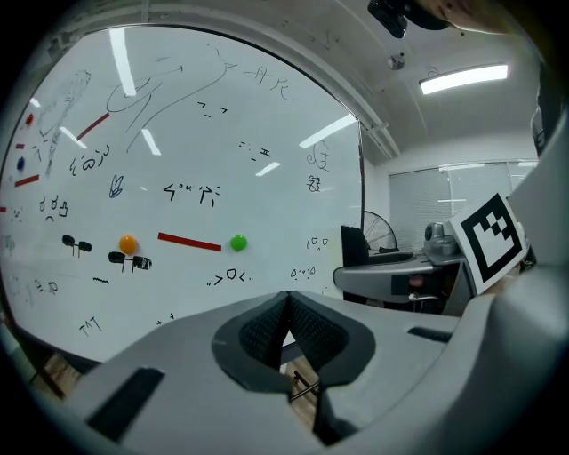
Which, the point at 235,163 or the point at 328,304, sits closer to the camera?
the point at 328,304

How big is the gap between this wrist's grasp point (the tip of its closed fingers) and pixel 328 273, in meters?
0.311

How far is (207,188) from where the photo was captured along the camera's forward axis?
20.5cm

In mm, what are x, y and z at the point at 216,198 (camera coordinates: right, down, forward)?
(-120, -48, 214)

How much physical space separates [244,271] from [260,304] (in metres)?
0.175

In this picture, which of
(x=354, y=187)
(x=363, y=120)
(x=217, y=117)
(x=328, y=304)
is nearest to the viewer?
(x=328, y=304)

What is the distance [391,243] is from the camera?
1308 millimetres

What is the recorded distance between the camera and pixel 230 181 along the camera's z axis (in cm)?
22.6

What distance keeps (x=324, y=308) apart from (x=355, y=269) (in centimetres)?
6.5

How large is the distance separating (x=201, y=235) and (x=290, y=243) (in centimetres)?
18.3

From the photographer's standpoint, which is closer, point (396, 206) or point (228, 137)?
point (228, 137)

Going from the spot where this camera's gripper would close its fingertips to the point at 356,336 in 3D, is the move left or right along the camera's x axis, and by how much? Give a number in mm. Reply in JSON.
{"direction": "right", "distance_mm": 25}

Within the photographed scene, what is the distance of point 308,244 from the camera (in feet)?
1.096

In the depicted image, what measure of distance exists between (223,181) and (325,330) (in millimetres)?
248

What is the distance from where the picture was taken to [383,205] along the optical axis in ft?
7.427

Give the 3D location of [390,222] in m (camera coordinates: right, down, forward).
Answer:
(1.973, -0.070, 2.156)

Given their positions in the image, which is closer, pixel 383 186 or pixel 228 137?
pixel 228 137

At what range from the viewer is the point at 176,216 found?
179 mm

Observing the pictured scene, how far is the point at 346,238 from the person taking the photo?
15.1cm

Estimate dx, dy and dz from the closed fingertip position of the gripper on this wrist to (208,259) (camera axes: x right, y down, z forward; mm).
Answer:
(-141, 5, 99)

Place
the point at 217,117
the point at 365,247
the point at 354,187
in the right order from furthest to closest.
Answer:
the point at 354,187
the point at 217,117
the point at 365,247

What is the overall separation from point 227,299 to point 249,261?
3.35 inches

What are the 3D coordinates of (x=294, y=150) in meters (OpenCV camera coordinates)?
(0.021, -0.186, 0.302)

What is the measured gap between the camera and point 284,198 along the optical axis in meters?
0.290

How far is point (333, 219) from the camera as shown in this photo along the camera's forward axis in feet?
1.272

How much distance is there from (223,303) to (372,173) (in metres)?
3.054

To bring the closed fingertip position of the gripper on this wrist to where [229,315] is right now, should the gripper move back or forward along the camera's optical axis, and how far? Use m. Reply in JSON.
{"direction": "back", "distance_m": 0.044}
